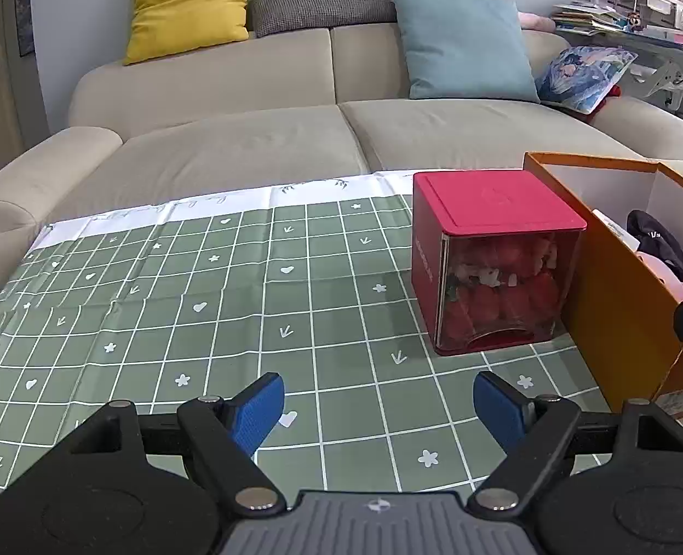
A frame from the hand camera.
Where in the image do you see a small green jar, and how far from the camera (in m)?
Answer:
I'd need a view that shows the small green jar, and this one doesn't.
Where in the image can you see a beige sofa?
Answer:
<266, 135>
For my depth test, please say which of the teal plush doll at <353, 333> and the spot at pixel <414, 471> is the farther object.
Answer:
I don't see the teal plush doll anywhere in the frame.
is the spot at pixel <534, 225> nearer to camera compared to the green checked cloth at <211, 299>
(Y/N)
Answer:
Y
